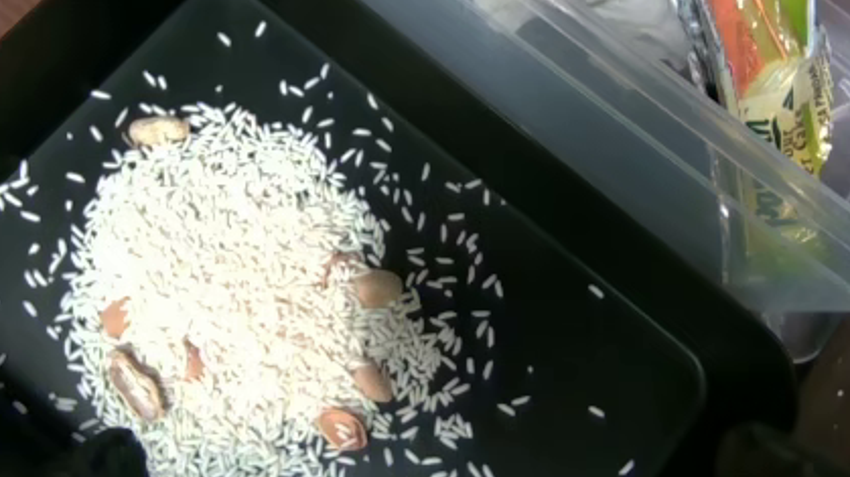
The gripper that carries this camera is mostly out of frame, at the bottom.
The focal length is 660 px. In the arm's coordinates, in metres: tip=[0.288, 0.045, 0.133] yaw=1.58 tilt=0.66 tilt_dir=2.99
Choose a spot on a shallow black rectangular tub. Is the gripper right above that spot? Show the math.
Shallow black rectangular tub: at (652, 352)
Spot straight below the gripper: (375, 402)
Offset right in the image: about 0.102 m
Offset up in the image: about 0.018 m
Image right, in the arm's axes = (cos(yaw), sin(yaw)) = (cos(1.58), sin(1.58)) = (-0.009, 1.000)
Image up, in the arm's axes = (-sin(yaw), cos(yaw)) = (-1.000, -0.009)
Move = offset right * image right + offset up * image up = 0.102 * (-0.009, 1.000) + 0.018 * (-1.000, -0.009) = (-0.019, 0.102) m
New position = tip + move = (0.288, 0.045) + (-0.019, 0.102) = (0.269, 0.147) m
Distance to move = sqrt((-0.019)^2 + 0.102^2) = 0.104 m
Lined up (within 0.02 m)? 0.104 >= 0.02, so no
